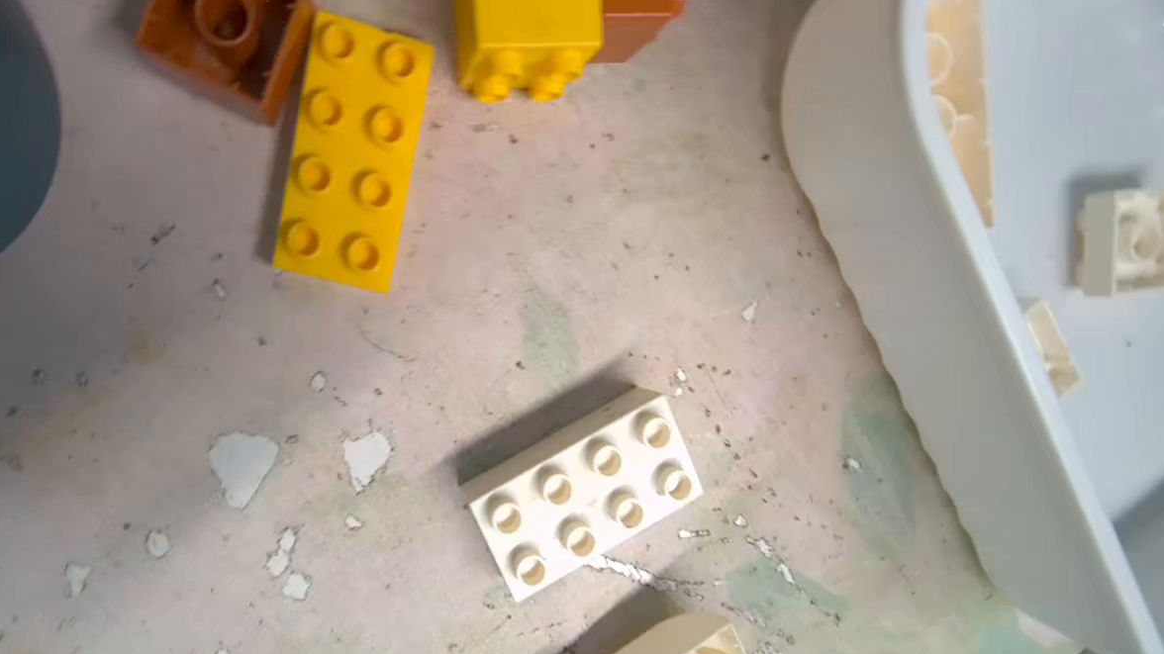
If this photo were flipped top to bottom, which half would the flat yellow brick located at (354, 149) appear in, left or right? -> Left.
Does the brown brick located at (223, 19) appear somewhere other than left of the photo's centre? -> No.
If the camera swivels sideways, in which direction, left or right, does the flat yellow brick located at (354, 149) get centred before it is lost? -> Left.
